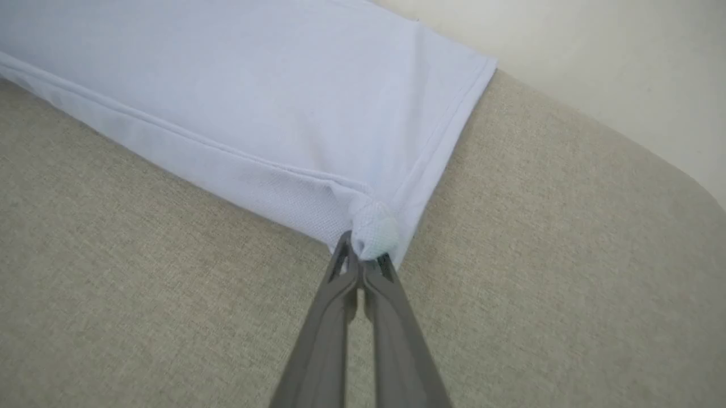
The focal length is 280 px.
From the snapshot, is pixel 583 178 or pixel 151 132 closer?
pixel 151 132

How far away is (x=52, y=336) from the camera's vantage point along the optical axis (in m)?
0.136

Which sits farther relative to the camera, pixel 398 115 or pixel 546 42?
pixel 546 42

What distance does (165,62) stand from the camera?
20.2 centimetres

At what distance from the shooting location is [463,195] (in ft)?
0.651

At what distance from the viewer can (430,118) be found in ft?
0.725

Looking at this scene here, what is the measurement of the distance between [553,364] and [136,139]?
0.944 ft

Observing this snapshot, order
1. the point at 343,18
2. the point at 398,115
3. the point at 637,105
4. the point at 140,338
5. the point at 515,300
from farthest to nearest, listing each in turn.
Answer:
1. the point at 637,105
2. the point at 343,18
3. the point at 398,115
4. the point at 515,300
5. the point at 140,338

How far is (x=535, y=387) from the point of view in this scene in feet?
0.504

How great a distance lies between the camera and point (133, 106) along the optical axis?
18.2 centimetres

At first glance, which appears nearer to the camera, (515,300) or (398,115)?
(515,300)

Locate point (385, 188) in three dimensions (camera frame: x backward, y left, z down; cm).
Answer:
(-18.5, -1.6, -0.9)

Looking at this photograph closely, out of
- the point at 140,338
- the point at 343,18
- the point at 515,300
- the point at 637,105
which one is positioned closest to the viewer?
the point at 140,338

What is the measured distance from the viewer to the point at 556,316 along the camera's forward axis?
17.2cm

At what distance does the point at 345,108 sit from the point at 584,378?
233mm

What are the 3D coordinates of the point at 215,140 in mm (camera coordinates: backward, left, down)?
(-179, 94, -40)

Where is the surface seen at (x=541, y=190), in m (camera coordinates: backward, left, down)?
(-0.215, -0.140, -0.009)

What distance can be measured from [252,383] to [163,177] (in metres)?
0.129

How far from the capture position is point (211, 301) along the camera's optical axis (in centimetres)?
15.0

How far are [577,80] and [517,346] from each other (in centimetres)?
38.5

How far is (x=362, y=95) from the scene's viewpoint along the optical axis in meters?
0.220

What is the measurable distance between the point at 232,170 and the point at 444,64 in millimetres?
209

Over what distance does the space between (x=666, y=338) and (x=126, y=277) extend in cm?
34.4
